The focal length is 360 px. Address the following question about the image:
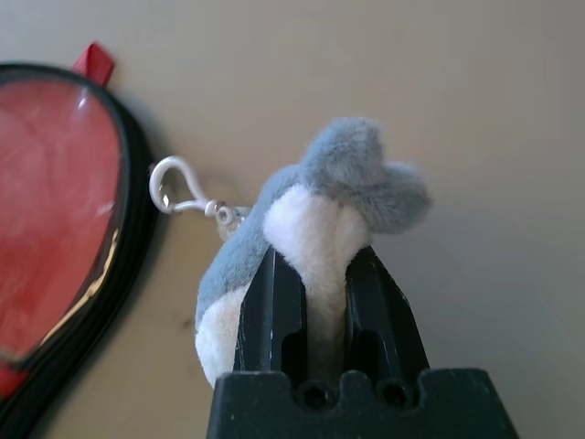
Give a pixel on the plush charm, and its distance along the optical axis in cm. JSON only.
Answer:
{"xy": [306, 247], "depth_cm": 9.9}

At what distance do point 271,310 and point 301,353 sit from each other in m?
0.012

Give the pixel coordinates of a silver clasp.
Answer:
(170, 187)

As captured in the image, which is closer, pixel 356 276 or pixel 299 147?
pixel 356 276

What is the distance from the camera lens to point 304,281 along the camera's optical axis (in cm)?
9.7

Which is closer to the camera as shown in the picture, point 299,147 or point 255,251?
point 255,251

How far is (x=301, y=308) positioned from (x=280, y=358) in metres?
0.015

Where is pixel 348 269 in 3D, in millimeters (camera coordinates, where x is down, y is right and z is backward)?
(14, 17, -101)

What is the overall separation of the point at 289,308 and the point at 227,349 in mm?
32

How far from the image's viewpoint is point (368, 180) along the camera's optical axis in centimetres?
10.0

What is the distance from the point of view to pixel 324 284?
0.097 meters

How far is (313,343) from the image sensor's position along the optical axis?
0.093m

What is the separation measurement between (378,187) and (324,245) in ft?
0.075

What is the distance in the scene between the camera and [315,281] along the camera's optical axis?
0.317ft

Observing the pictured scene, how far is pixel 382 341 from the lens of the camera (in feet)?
0.262

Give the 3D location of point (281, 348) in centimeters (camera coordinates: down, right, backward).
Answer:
(2.8, -0.1, -7.7)

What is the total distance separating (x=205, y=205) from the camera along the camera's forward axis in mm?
187

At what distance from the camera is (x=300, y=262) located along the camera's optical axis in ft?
0.323
